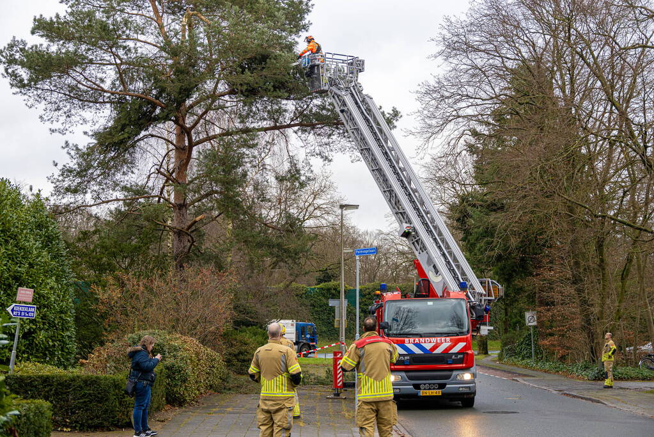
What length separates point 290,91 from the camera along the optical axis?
894 inches

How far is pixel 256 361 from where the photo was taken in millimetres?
8961

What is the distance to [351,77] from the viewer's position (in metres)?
21.7

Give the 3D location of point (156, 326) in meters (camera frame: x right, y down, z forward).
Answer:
(-4.39, 2.79, 17.48)

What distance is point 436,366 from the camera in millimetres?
14906

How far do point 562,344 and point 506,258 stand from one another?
4.76 metres

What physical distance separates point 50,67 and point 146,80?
2.79 m

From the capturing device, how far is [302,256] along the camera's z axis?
24469 millimetres

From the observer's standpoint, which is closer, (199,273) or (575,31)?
(575,31)

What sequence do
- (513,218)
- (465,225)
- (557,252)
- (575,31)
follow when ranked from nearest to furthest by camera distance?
(575,31) → (513,218) → (557,252) → (465,225)

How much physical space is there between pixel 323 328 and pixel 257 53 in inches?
1282

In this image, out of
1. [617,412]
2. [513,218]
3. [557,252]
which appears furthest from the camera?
[557,252]

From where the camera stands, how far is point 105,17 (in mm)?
20859

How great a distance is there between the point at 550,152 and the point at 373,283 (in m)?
35.0

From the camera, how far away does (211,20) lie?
73.8 ft

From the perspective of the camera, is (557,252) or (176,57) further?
(557,252)

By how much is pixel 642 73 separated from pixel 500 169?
517 centimetres

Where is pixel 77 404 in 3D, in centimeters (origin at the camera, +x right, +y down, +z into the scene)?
(-405, 301, 1098)

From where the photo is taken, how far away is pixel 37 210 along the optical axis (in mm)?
16328

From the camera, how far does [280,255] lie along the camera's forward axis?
23.4 meters

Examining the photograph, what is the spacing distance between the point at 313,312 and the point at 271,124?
91.0 ft

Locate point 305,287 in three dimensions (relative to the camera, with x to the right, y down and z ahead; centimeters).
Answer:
(-151, 495, 4850)

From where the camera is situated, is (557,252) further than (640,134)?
Yes
